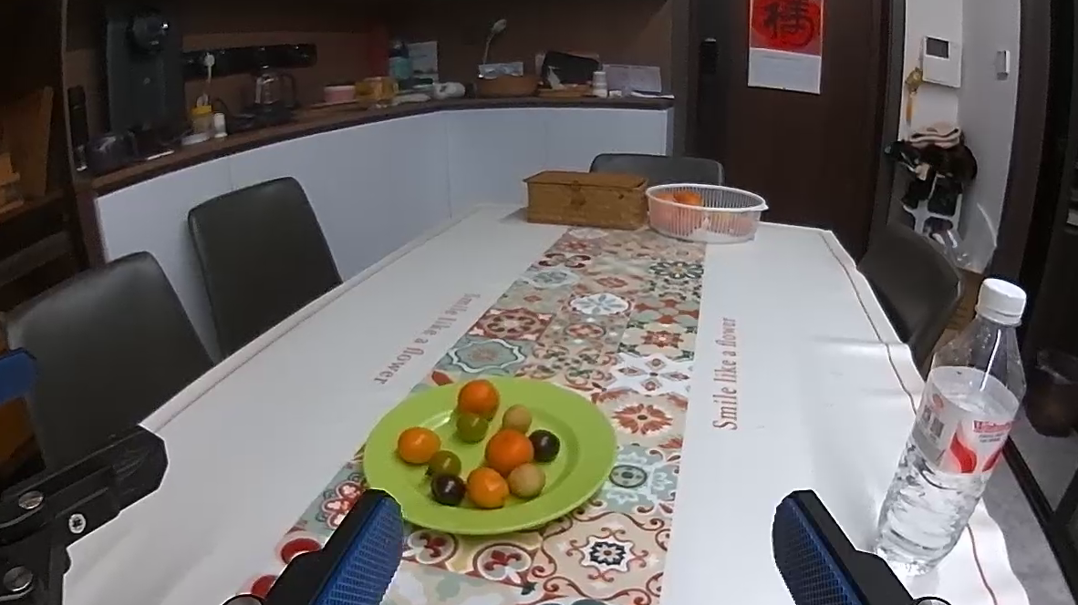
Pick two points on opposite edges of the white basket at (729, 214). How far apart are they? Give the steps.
Physical span: about 23.3 cm
Edge pixels: (649, 208), (760, 217)
Span in the image = sqrt((760 - 649)^2 + (217 - 208)^2) = 111 px
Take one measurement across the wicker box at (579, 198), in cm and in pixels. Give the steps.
Physical span: about 26.3 cm
Edge pixels: (528, 196), (646, 202)
Span in the image = sqrt((646 - 528)^2 + (202 - 196)^2) = 118 px
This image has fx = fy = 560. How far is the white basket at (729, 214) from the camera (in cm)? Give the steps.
Distance = focal length * physical span / span in the image = 560 * 23.3 / 111 = 117.5 cm
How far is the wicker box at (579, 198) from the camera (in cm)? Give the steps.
Distance = focal length * physical span / span in the image = 560 * 26.3 / 118 = 124.8 cm
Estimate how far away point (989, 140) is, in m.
1.638
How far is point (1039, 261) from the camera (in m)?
1.519
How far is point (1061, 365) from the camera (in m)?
1.623
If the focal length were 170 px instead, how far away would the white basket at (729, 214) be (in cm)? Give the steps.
Distance = focal length * physical span / span in the image = 170 * 23.3 / 111 = 35.7 cm
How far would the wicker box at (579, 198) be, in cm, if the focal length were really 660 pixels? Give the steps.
Distance = focal length * physical span / span in the image = 660 * 26.3 / 118 = 147.1 cm
